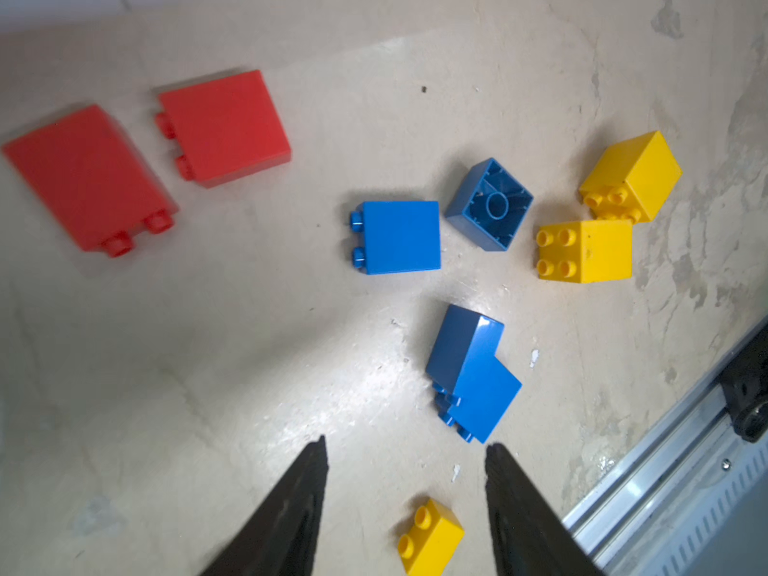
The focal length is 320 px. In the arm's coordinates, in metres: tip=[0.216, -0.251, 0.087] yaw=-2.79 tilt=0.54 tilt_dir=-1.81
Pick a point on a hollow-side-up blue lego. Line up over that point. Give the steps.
Hollow-side-up blue lego: at (489, 207)
Going straight down, the gripper lands at: (357, 381)
Error right in the picture ≈ 0.067 m
Error up in the picture ≈ 0.085 m
Picture right, in the arm's axes = (cos(yaw), sin(yaw)) = (cos(-2.79), sin(-2.79)) = (-0.939, -0.344)
Picture up, in the arm's axes = (-sin(yaw), cos(yaw)) = (0.344, -0.939)
Move = error right * picture right + error up * picture up = 0.067 * (-0.939, -0.344) + 0.085 * (0.344, -0.939) = (-0.034, -0.103) m
Goal = tip + move = (0.216, -0.251) + (-0.034, -0.103) = (0.182, -0.354) m
Distance to move = sqrt((-0.034)^2 + (-0.103)^2) = 0.108 m
Lined up before the move (within 0.02 m)? 0.108 >= 0.02, so no
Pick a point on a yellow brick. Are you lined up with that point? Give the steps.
Yellow brick: at (585, 250)
Going straight down, the gripper lands at: (357, 381)
Error right in the picture ≈ 0.118 m
Error up in the picture ≈ 0.063 m
Picture right, in the arm's axes = (cos(yaw), sin(yaw)) = (cos(-2.79), sin(-2.79)) = (-0.939, -0.344)
Picture up, in the arm's axes = (-sin(yaw), cos(yaw)) = (0.344, -0.939)
Move = error right * picture right + error up * picture up = 0.118 * (-0.939, -0.344) + 0.063 * (0.344, -0.939) = (-0.089, -0.100) m
Goal = tip + move = (0.216, -0.251) + (-0.089, -0.100) = (0.127, -0.351) m
Distance to move = sqrt((-0.089)^2 + (-0.100)^2) = 0.134 m
Lined up (within 0.02 m)? 0.134 >= 0.02, so no
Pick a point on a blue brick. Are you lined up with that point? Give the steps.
Blue brick: at (476, 387)
Going straight down, the gripper lands at: (357, 381)
Error right in the picture ≈ 0.053 m
Error up in the picture ≈ 0.001 m
Picture right, in the arm's axes = (cos(yaw), sin(yaw)) = (cos(-2.79), sin(-2.79)) = (-0.939, -0.344)
Picture up, in the arm's axes = (-sin(yaw), cos(yaw)) = (0.344, -0.939)
Move = error right * picture right + error up * picture up = 0.053 * (-0.939, -0.344) + 0.001 * (0.344, -0.939) = (-0.049, -0.019) m
Goal = tip + move = (0.216, -0.251) + (-0.049, -0.019) = (0.167, -0.270) m
Distance to move = sqrt((-0.049)^2 + (-0.019)^2) = 0.053 m
Lined up (within 0.02 m)? 0.053 >= 0.02, so no
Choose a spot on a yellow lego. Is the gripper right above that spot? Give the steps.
Yellow lego: at (633, 178)
Going straight down, the gripper lands at: (357, 381)
Error right in the picture ≈ 0.151 m
Error up in the picture ≈ 0.102 m
Picture right, in the arm's axes = (cos(yaw), sin(yaw)) = (cos(-2.79), sin(-2.79)) = (-0.939, -0.344)
Picture up, in the arm's axes = (-sin(yaw), cos(yaw)) = (0.344, -0.939)
Move = error right * picture right + error up * picture up = 0.151 * (-0.939, -0.344) + 0.102 * (0.344, -0.939) = (-0.107, -0.148) m
Goal = tip + move = (0.216, -0.251) + (-0.107, -0.148) = (0.109, -0.399) m
Distance to move = sqrt((-0.107)^2 + (-0.148)^2) = 0.183 m
Lined up (within 0.02 m)? 0.183 >= 0.02, so no
